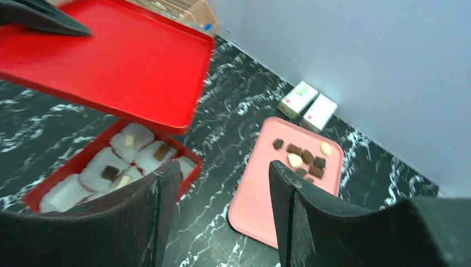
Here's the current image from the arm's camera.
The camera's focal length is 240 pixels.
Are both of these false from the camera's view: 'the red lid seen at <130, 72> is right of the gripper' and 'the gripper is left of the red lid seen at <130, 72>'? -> yes
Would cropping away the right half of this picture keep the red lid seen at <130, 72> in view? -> yes
